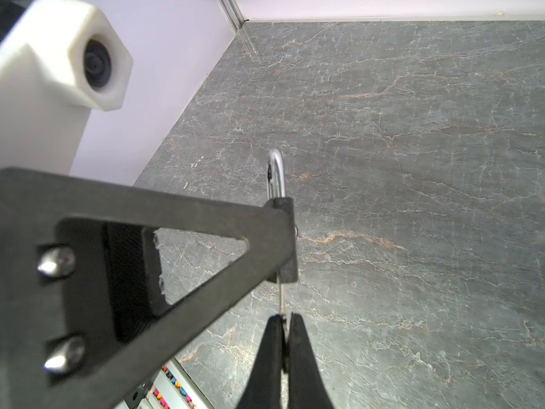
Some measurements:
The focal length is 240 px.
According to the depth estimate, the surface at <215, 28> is 69 centimeters from the camera.
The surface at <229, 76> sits 61 centimeters from the camera.
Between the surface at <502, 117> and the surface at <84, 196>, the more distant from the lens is the surface at <502, 117>.
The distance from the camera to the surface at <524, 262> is 26 centimeters.
